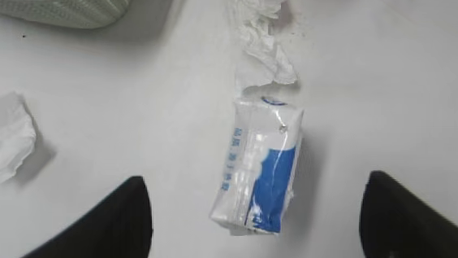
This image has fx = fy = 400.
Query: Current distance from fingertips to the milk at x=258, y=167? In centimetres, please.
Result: 7.5cm
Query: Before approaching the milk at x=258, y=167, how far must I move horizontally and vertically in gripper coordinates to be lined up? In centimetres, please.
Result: right: 0.2cm and down: 2.8cm
